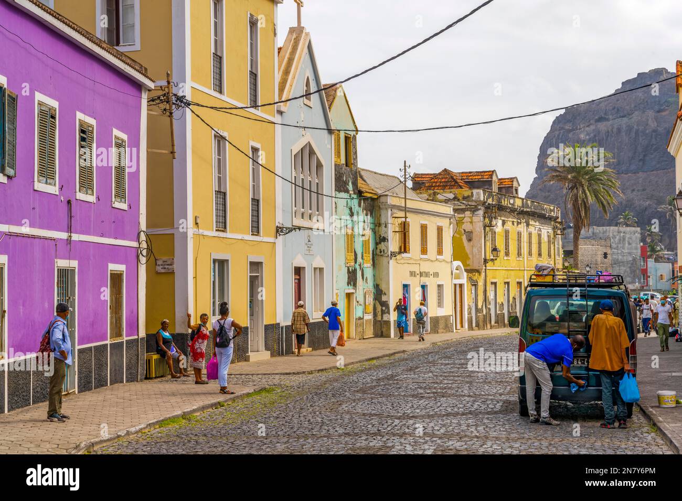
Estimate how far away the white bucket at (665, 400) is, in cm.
1369.5
